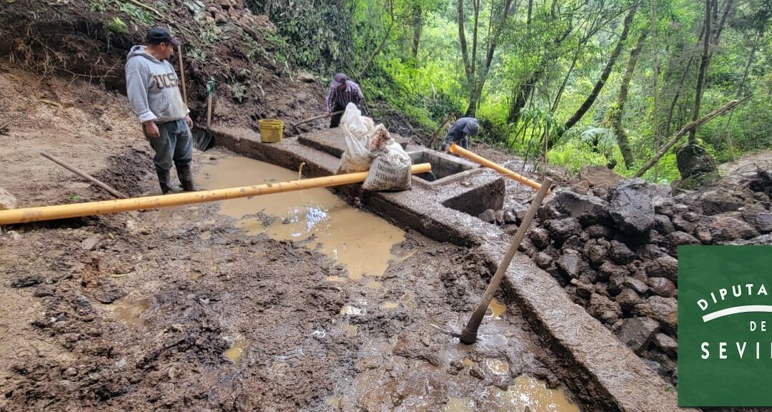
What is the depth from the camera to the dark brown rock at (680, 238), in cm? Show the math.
Edges: (664, 237), (701, 243)
True span parallel to the image plane ≈ 29.0 cm
Apparent span = √((701 − 664)² + (243 − 237)²) = 37 px
Focal length ≈ 360 px
Depth = focal length × true span ÷ apparent span = 360 × 29.0 ÷ 37 = 282.2 cm
